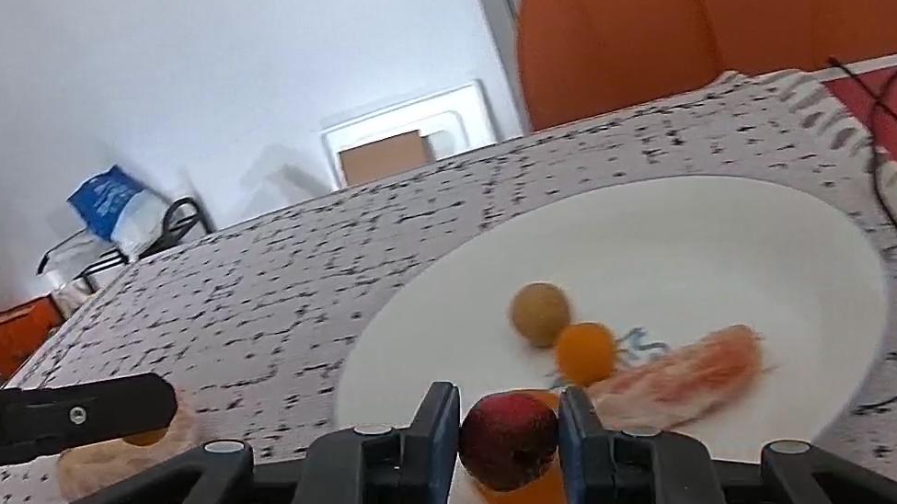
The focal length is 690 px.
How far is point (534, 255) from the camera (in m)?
0.322
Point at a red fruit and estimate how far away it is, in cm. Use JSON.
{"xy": [506, 440], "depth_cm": 11.9}
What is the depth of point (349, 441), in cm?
9.2
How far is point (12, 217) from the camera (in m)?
2.005
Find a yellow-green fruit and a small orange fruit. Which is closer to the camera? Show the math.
Yellow-green fruit: pixel (537, 311), depth ≈ 28.3 cm
Small orange fruit: pixel (583, 349), depth ≈ 25.1 cm
Compare the depths: 25.1 < 28.3
Answer: small orange fruit
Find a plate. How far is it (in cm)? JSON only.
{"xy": [670, 261], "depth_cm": 29.9}
